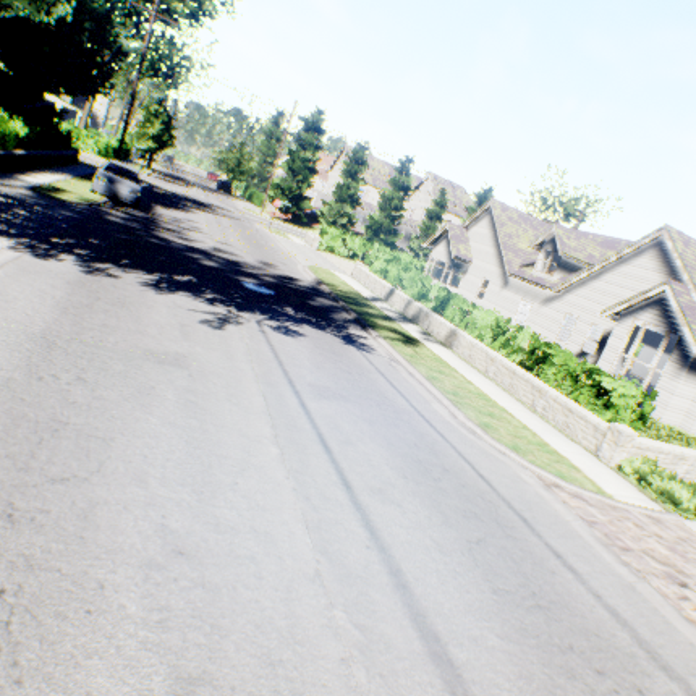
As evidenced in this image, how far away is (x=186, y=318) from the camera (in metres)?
11.3

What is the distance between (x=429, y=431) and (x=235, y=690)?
21.3ft

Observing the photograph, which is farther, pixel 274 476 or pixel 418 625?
pixel 274 476

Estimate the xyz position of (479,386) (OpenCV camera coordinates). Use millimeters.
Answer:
(3749, 1064, 14206)

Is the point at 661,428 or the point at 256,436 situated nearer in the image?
the point at 256,436

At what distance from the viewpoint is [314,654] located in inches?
159

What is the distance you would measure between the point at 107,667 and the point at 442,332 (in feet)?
54.2

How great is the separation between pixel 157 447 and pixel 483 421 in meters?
7.06

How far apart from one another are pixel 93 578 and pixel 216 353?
5926mm

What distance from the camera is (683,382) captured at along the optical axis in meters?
19.1

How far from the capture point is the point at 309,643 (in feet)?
13.6

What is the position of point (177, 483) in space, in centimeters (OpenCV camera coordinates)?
(-173, 140, 561)

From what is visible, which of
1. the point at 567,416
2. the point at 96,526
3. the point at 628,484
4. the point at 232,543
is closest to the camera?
the point at 96,526

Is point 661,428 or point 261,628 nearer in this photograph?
point 261,628

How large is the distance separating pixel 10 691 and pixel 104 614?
70cm

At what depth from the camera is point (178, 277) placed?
1464cm

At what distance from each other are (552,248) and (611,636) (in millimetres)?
27381

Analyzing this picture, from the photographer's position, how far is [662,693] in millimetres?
4738

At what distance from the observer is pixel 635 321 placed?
21570mm

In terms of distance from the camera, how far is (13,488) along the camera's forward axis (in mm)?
4810

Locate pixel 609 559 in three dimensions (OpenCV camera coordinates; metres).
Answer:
(3.71, 2.98, 7.00)

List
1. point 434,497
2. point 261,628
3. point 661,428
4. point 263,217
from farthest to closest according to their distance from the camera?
1. point 263,217
2. point 661,428
3. point 434,497
4. point 261,628

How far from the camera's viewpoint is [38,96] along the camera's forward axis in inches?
1251
